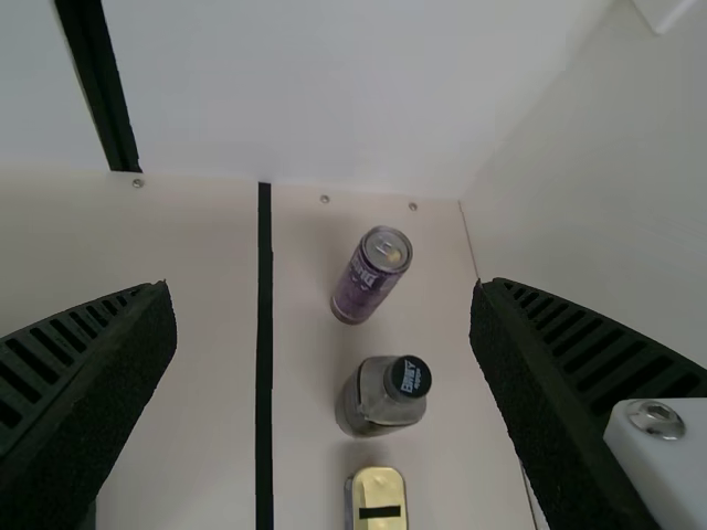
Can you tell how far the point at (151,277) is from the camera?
About 52.4 centimeters.

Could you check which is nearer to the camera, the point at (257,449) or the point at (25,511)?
The point at (25,511).

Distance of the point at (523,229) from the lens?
About 56.3 centimeters.

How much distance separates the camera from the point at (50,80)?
About 45.4 centimeters.

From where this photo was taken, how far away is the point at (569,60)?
About 48.8 centimeters.

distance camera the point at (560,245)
About 49.9 centimeters.

